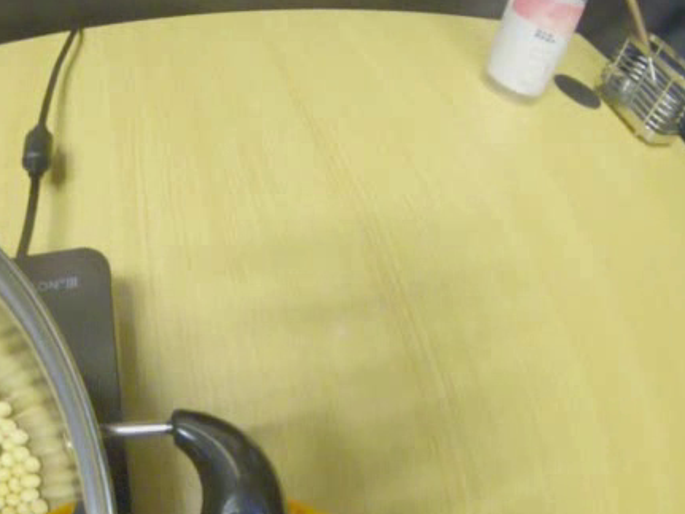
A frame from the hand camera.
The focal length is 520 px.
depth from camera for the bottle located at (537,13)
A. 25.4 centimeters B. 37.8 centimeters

B

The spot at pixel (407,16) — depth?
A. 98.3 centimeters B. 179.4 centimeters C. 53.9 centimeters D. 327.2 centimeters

C

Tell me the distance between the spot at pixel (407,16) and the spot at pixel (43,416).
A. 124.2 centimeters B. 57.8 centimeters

B

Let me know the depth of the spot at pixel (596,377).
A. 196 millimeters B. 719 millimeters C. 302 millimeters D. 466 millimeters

C

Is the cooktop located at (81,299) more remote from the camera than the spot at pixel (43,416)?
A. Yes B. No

A

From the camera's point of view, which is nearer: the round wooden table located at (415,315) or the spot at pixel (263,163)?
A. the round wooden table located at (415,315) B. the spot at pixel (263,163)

A

